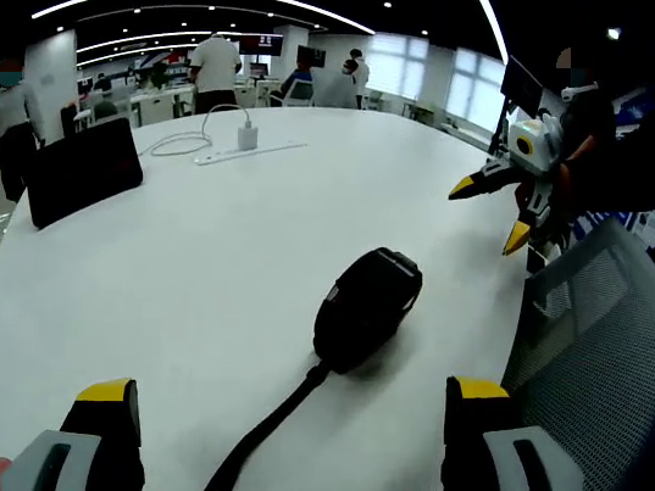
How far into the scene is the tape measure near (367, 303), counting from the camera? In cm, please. I'd estimate 15.5 centimetres.
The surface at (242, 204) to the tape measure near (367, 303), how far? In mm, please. About 265 millimetres, straight-line.
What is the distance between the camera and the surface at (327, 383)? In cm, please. Roughly 17.8 centimetres from the viewpoint.
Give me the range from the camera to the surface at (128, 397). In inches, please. The surface at (128, 397) sits about 2.5 inches away.
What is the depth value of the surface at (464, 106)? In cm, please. The depth is 397.4 centimetres.
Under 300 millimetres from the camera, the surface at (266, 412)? yes
